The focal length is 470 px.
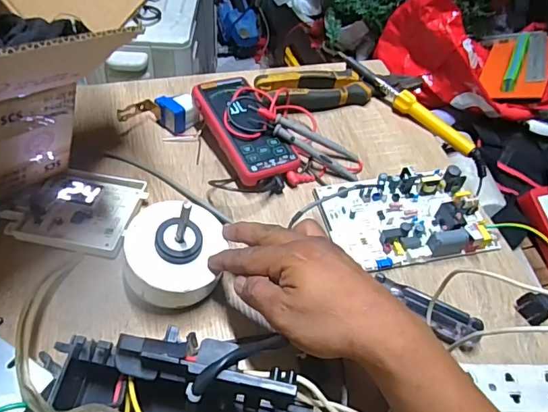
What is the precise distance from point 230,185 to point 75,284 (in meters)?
0.193

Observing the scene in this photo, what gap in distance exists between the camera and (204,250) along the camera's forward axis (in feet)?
1.363

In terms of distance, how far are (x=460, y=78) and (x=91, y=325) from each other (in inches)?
34.88

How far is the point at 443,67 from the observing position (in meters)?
1.005

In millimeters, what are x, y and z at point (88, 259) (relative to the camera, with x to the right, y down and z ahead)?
(-179, 52, 452)

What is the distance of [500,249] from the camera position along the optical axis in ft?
1.628

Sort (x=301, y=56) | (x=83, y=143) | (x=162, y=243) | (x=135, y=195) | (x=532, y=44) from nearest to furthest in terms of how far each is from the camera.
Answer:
(x=162, y=243)
(x=135, y=195)
(x=83, y=143)
(x=532, y=44)
(x=301, y=56)

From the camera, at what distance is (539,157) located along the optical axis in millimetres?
1012

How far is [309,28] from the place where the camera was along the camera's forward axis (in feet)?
4.516

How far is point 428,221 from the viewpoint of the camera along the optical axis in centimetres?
50.9

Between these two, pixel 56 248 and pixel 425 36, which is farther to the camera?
pixel 425 36

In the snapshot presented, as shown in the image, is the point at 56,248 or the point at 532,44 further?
the point at 532,44

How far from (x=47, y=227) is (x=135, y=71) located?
73.6cm

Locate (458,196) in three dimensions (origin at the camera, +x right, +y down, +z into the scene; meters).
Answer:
(0.203, -0.011, 0.519)

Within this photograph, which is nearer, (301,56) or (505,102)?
(505,102)

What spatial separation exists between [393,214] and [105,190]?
12.14 inches

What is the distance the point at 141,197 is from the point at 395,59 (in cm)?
81.2

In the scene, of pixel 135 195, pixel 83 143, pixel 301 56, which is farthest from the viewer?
pixel 301 56

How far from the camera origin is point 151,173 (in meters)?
0.534

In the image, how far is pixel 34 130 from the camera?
1.387 ft

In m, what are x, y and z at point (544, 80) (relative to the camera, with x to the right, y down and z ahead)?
(0.571, -0.265, 0.994)

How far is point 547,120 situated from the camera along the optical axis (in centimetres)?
101.3

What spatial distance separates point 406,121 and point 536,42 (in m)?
0.684
